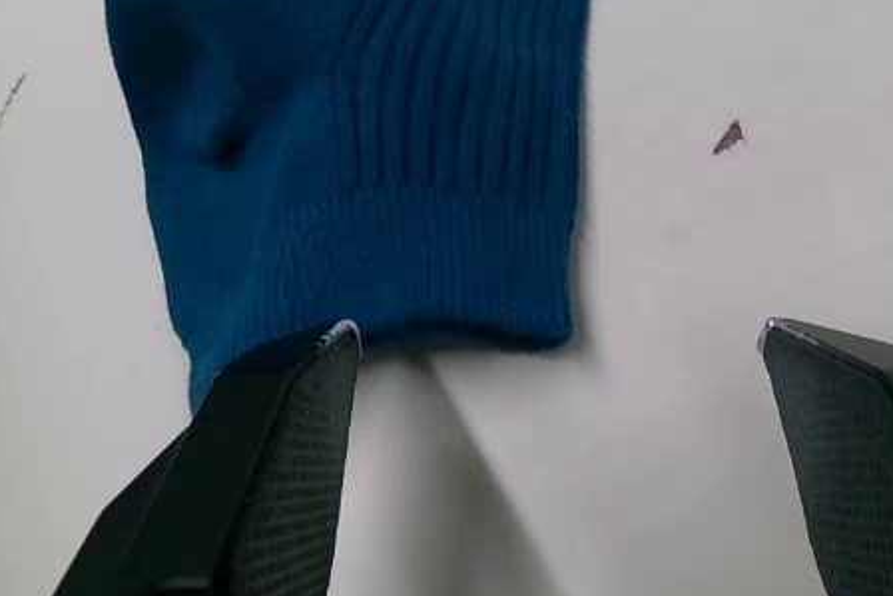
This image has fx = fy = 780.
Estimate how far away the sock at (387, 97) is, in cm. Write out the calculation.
Real span ≈ 8.4 cm
Edge pixels: (126, 97), (581, 97)
Apparent span = 581 − 126 = 455 px
Depth = focal length × real span / apparent span = 780 × 8.4 / 455 = 14.4 cm
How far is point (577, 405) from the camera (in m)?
0.119
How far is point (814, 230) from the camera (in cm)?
12.2
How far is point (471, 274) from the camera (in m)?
0.122
